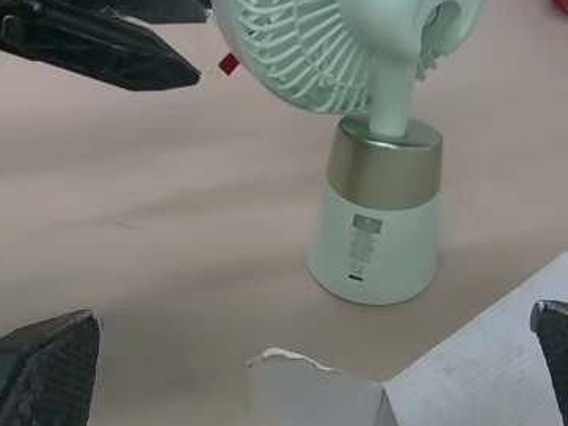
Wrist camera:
Input: At what distance from the camera does point (501,258) appear? I need it in mm. Leave out the unit.
Output: 385
Input: how far is point (383,250) from point (267,222) in real life
I need it in mm. Leave out the unit.
Output: 99
Input: which of point (344,327) and point (165,235) does the camera see from farther away
Output: point (165,235)
Input: Is point (487,252) out past 170 mm from the camera? (yes/no)
Output: Yes
Input: What's the distance from my viewpoint to point (5,414)? I need it in mm. Leave out the unit.
Output: 64
Input: Please tell me the depth of point (383,250) as seen from the camera. I need it in mm. Leave out the unit.
Output: 333
Input: From the camera, how far is point (267,222)? I need it in mm. Leave out the unit.
Output: 407
